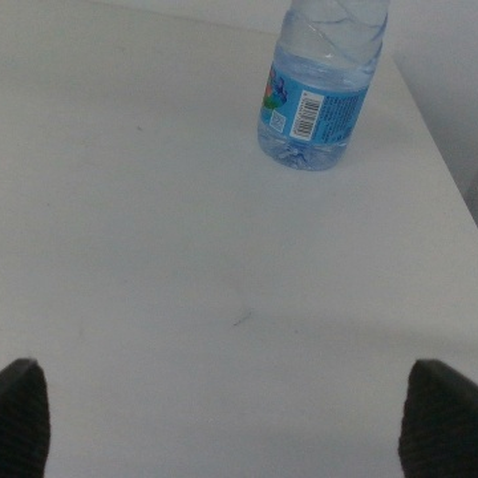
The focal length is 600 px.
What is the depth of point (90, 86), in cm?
46.3
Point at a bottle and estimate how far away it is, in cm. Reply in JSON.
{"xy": [332, 32], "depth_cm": 37.3}
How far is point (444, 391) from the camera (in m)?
0.10
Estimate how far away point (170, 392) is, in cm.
25.6
